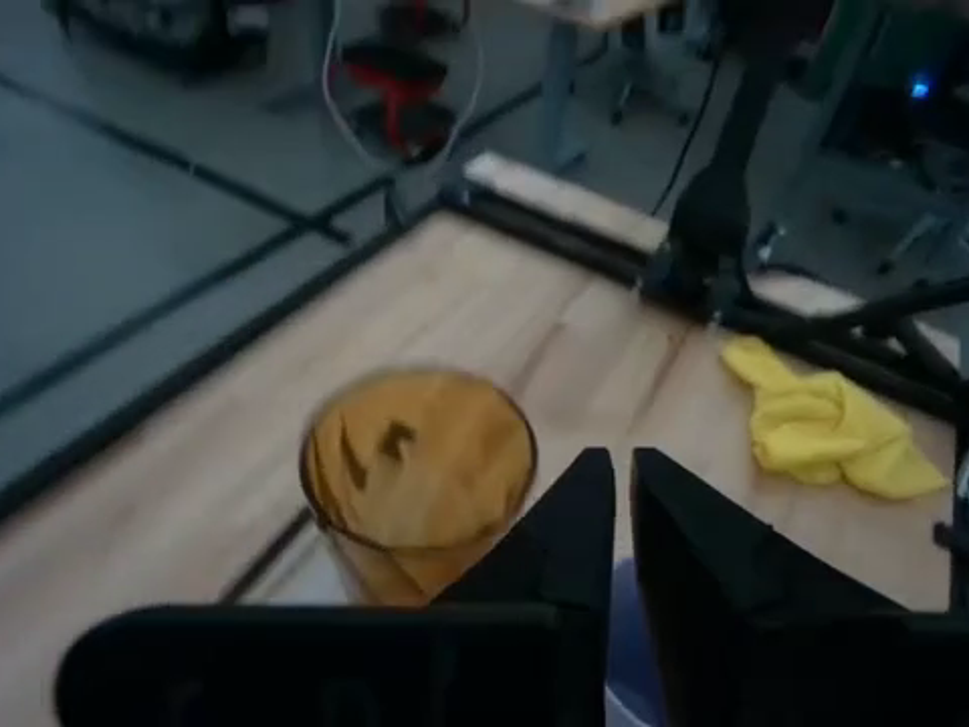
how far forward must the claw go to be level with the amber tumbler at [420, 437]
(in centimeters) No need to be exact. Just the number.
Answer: 16
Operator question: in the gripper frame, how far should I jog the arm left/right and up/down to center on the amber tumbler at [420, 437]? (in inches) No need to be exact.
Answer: left by 3 / down by 3
